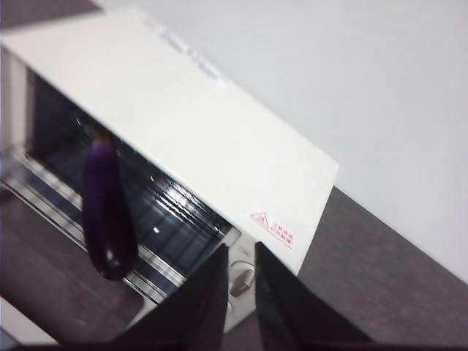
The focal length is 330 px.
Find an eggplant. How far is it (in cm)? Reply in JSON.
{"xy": [107, 223], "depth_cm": 37.2}
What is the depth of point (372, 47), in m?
0.600
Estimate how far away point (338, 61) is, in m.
0.637
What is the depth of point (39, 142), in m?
0.408
